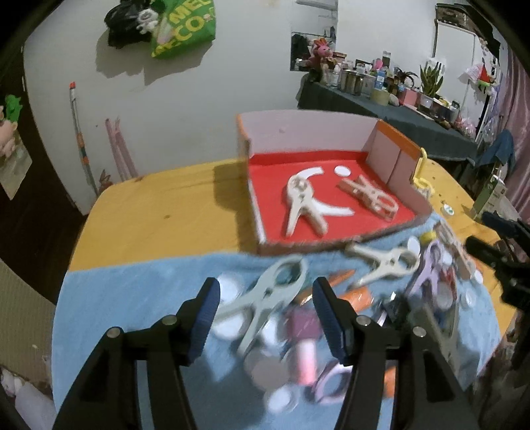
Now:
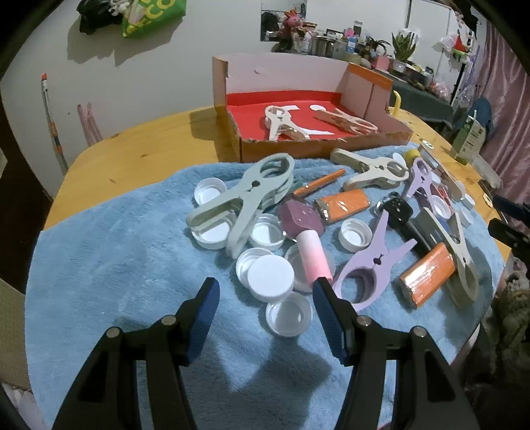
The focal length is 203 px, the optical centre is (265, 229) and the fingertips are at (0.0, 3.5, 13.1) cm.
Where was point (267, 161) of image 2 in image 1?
[281, 265]
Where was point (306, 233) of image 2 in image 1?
[304, 342]
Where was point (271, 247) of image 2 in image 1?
[275, 346]
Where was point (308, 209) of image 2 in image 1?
[311, 319]
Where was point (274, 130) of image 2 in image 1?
[294, 214]
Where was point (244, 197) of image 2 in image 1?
[257, 305]
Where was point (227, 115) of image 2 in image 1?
[248, 192]
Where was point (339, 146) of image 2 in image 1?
[354, 243]
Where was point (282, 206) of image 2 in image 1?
[290, 312]
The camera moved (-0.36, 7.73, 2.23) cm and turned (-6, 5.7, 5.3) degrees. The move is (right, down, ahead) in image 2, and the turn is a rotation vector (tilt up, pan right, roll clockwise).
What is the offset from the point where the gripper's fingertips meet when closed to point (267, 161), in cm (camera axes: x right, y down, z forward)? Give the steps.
Match in image 1: (281, 265)
Lens distortion: small
Without the rotation = (281, 265) rotated by (6, -5.7, -5.3) degrees = (263, 243)
Parallax in y = 243 - 161 = 82 px
Pixels from centre = 243 - 229 = 14 px
Depth = (focal length * move down - pixels from centre * move ahead) / parallax = (203 * 7.73 - 14 * 2.23) / 82 = (1569.19 - 31.22) / 82 = 1537.97 / 82 = 18.8 cm
Right of the camera ~ 0.2 cm
Down from the camera ~ -6.5 cm
From the fingertips = (right, down, depth) - fingertips = (0.2, -6.5, 18.8) - (0.0, 3.5, 13.1) = (0.2, -10.0, 5.7) cm
Between the fingers? no
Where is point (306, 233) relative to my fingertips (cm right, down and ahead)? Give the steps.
Match in image 1: (304, 342)
Lens distortion: too large to triangulate
Estimated depth ~ 14.7 cm
Right of the camera = (x - centre x) * depth / focal length = (306 - 265) * 14.7 / 203 = 3.0 cm
Down from the camera = (y - centre y) * depth / focal length = (233 - 229) * 14.7 / 203 = 0.3 cm
From the fingertips = (right, down, depth) - fingertips = (3.0, 0.3, 14.7) - (0.0, 3.5, 13.1) = (3.0, -3.2, 1.6) cm
Between the fingers? no
